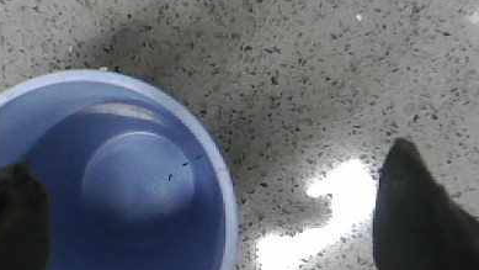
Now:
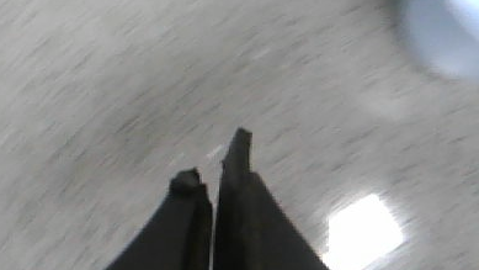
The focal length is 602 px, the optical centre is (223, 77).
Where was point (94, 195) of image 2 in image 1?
hidden
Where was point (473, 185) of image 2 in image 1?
out of view
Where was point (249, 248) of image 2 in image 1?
on the gripper
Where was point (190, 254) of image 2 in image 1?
on the gripper
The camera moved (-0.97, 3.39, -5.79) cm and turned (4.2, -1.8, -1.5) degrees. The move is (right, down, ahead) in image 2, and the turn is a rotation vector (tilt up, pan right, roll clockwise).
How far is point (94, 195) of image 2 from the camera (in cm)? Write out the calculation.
Match in image 1: hidden, so can't triangulate
Depth by eye ≈ 30.6 cm
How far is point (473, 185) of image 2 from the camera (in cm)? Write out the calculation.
Match in image 1: out of view, so can't triangulate
Depth by eye ≈ 29.9 cm
